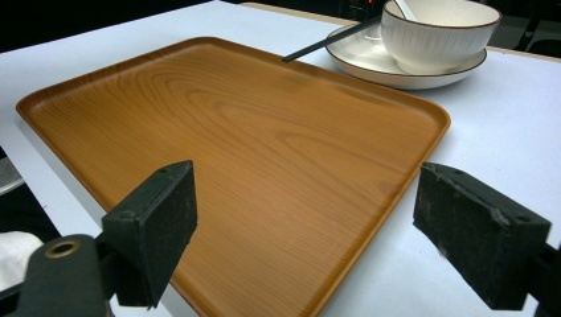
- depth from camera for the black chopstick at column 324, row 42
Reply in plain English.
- The camera is 35.9 cm from the black chopstick at column 324, row 42.
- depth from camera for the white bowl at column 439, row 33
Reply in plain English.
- The camera is 27.5 cm from the white bowl at column 439, row 33.
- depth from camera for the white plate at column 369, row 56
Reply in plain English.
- The camera is 38.5 cm from the white plate at column 369, row 56.
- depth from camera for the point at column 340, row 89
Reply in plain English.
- The camera is 32.5 cm from the point at column 340, row 89.
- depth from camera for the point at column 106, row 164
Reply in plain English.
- The camera is 23.8 cm from the point at column 106, row 164.
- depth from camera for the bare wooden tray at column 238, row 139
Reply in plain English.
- The camera is 25.8 cm from the bare wooden tray at column 238, row 139.
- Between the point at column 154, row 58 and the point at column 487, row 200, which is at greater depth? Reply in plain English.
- The point at column 154, row 58 is more distant.
